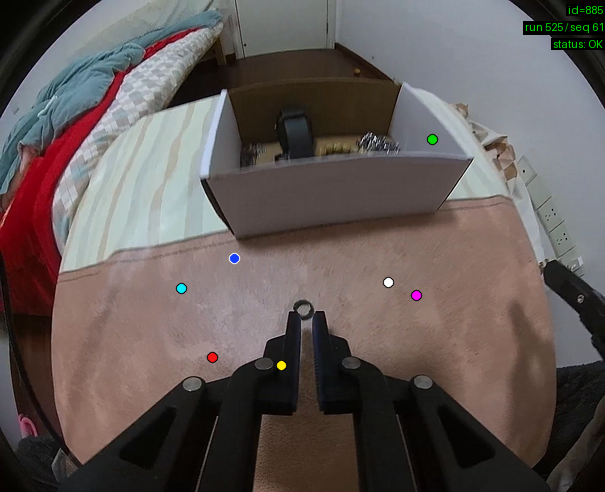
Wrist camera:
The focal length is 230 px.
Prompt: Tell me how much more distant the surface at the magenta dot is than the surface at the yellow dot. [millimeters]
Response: Around 78mm deeper.

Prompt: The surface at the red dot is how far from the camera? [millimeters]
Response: That's 141mm.

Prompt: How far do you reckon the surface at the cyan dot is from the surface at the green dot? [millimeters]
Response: About 241mm apart.

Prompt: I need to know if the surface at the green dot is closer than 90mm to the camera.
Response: No

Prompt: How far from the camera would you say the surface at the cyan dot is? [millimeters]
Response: It's about 161mm away.

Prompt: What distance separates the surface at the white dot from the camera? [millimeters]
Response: Roughly 162mm from the viewpoint.

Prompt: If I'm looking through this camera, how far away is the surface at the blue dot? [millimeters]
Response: The depth is 171mm.

